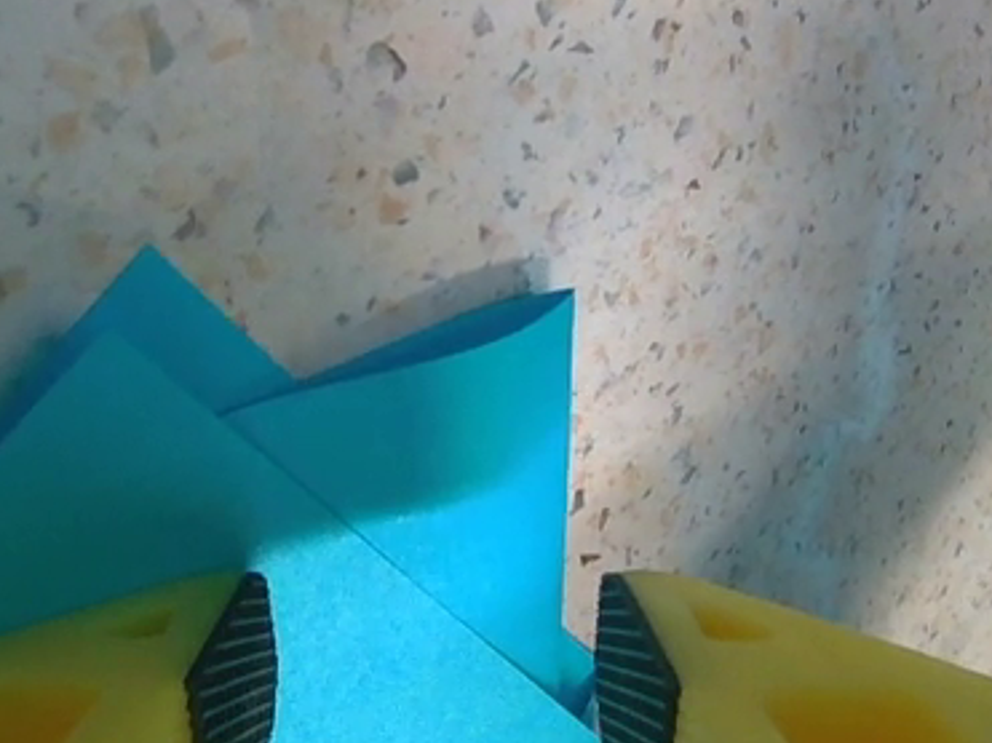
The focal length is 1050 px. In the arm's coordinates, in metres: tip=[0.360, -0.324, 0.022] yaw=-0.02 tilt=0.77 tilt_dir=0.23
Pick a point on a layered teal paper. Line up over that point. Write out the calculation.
Layered teal paper: pixel (169, 455)
Going straight down, the gripper lands at: (359, 566)
Gap right in the image ≈ -0.018 m
Gap up in the image ≈ 0.019 m
Image right, in the arm's axes = (cos(yaw), sin(yaw)) = (cos(-0.02), sin(-0.02)) = (1.000, -0.020)
Image up, in the arm's axes = (-sin(yaw), cos(yaw)) = (0.020, 1.000)
Move = gap right * image right + gap up * image up = -0.018 * (1.000, -0.020) + 0.019 * (0.020, 1.000) = (-0.018, 0.019) m
Target = tip + move = (0.360, -0.324) + (-0.018, 0.019) = (0.342, -0.305) m
Length of the move = sqrt((-0.018)^2 + 0.019^2) = 0.026 m
Lined up to begin with (within 0.02 m)? 0.026 >= 0.02, so no
